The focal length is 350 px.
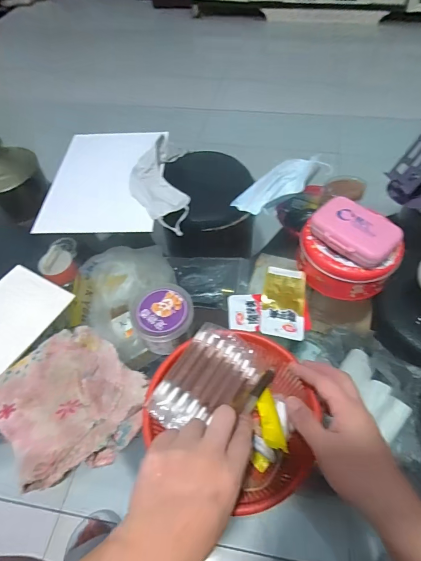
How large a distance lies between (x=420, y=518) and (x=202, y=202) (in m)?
0.76

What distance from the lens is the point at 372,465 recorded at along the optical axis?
273 millimetres

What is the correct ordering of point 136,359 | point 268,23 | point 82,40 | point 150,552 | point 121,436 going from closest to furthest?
point 150,552, point 121,436, point 136,359, point 82,40, point 268,23

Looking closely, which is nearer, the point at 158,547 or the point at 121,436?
the point at 158,547

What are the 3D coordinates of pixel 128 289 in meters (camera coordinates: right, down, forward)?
(-0.140, 0.015, 0.594)

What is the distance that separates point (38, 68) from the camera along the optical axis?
4.626ft

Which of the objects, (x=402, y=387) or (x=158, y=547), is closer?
(x=158, y=547)

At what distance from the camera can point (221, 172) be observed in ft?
2.87

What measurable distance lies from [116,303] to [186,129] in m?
1.29

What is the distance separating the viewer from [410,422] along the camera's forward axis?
0.50 metres

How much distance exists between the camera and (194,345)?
364mm

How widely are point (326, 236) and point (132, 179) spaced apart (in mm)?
370

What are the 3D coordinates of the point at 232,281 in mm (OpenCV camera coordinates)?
(46, 2, 715)

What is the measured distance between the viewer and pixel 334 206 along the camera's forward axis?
18.42 inches

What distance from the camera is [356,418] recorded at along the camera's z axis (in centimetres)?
29.9

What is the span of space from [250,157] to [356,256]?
1.35m

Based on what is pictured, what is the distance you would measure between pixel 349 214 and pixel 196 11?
2.45 metres

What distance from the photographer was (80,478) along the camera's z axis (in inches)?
30.65

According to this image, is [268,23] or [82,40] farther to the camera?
[268,23]

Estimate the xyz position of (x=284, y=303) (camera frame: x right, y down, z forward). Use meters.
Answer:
(0.103, 0.033, 0.488)

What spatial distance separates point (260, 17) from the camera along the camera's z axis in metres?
2.26

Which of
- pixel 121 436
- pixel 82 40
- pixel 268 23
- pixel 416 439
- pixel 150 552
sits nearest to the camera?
pixel 150 552

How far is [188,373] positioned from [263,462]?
130 millimetres
